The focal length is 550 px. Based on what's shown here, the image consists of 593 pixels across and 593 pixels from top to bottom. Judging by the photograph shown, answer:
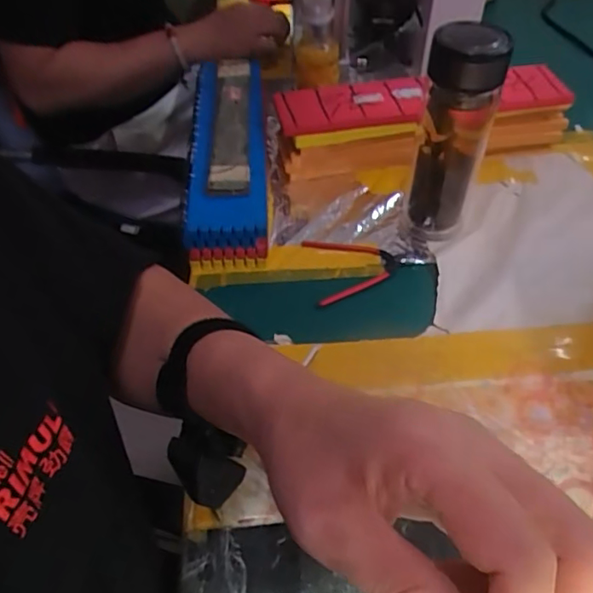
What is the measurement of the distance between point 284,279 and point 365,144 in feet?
0.866

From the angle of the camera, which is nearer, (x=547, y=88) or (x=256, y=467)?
(x=256, y=467)

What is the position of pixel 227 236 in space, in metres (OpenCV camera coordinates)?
(-0.074, -0.064, 0.585)

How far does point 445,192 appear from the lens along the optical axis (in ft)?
1.959

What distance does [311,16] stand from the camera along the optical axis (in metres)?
0.751

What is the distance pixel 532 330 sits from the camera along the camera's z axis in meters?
0.516

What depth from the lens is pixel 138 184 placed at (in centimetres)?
119.2

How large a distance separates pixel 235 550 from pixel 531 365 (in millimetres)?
300

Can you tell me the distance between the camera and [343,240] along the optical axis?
643 millimetres

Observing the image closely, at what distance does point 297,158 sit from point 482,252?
27.5cm

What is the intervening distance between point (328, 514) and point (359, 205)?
52.6 centimetres

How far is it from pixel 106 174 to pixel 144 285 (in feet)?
2.826

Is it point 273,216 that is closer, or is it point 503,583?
point 503,583

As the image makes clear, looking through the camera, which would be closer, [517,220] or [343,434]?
[343,434]

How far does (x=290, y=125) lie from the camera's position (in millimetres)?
700

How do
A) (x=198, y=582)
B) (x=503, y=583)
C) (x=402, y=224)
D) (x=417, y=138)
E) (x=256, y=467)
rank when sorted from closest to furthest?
(x=503, y=583)
(x=198, y=582)
(x=256, y=467)
(x=402, y=224)
(x=417, y=138)

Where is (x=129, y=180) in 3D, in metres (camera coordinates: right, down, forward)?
(-0.366, -0.254, 1.193)

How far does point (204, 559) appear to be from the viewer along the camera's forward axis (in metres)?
0.390

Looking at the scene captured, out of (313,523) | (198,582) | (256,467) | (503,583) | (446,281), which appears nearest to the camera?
(503,583)

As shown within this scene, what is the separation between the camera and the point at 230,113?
0.759 metres

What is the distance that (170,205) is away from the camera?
3.949 feet

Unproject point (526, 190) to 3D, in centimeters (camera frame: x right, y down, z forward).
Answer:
(29.4, -13.6, 69.7)

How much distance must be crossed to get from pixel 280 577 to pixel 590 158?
0.679m
